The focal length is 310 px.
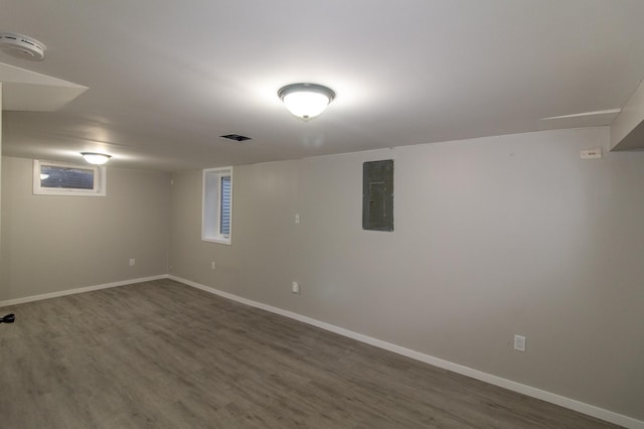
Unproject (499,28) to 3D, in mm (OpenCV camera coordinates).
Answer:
(669, -700, 1164)

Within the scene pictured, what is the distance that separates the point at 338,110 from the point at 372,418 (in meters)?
2.27

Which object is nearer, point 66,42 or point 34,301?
point 66,42

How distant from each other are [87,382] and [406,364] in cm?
294

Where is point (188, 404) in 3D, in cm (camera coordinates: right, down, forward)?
(-105, 149, 243)

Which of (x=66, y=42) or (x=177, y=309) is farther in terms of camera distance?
(x=177, y=309)

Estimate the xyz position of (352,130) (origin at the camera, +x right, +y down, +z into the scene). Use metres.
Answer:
(0.27, -0.74, 2.70)

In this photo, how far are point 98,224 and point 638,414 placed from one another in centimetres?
721

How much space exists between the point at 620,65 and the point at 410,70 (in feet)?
3.12

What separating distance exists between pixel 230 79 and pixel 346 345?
3.01m

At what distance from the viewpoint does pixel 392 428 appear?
221 centimetres

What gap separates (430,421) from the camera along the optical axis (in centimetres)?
229

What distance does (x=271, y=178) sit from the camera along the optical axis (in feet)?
15.2

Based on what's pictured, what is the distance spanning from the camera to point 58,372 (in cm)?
287

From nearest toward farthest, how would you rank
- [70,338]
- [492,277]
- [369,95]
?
1. [369,95]
2. [492,277]
3. [70,338]

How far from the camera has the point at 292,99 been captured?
1.73 metres

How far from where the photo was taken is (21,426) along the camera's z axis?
7.07 ft

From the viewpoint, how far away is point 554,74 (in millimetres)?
1525

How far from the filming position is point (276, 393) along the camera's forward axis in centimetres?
260

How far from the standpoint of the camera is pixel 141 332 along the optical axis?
148 inches

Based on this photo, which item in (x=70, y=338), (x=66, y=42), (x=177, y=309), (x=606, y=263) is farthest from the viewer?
(x=177, y=309)

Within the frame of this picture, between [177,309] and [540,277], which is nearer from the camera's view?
[540,277]

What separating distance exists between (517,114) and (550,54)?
2.95ft
